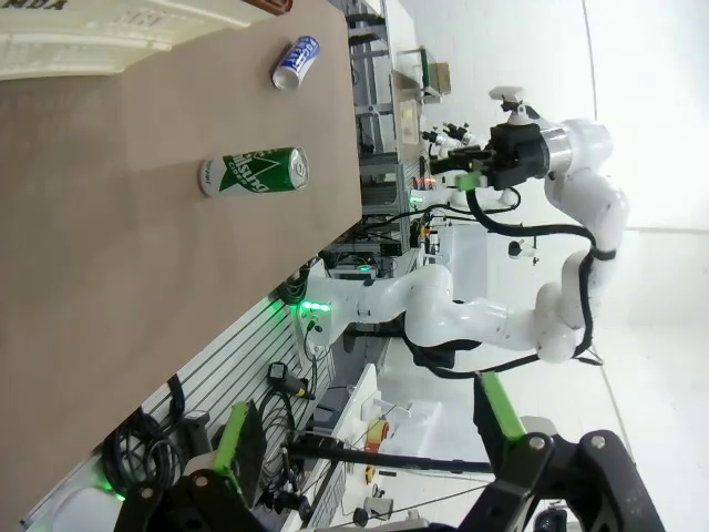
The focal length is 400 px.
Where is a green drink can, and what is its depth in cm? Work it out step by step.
Position in the image: (271, 171)
Endpoints: (252, 152), (255, 193)
Span in the image = √((255 − 252)² + (193 − 152)²) = 41 px
True span ≈ 5.0 cm
Depth = focal length × true span ÷ span in the image = 400 × 5.0 ÷ 41 = 48.8 cm
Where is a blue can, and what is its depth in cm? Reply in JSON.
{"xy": [289, 74], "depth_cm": 65.2}
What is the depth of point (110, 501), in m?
0.40
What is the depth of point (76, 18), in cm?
16.5
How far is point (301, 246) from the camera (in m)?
0.78
